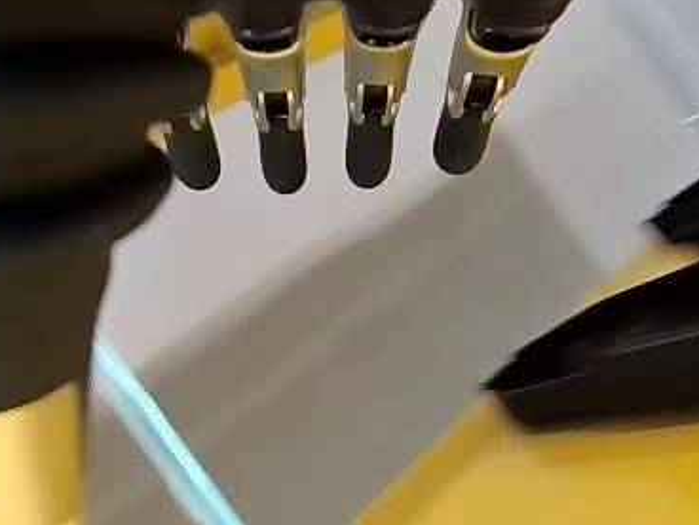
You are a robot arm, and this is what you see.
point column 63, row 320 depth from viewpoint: 100 millimetres.
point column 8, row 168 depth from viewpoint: 64 millimetres.
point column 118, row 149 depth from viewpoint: 70 millimetres.
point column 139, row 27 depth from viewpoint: 62 millimetres.
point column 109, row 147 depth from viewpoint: 69 millimetres.
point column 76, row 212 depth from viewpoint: 72 millimetres.
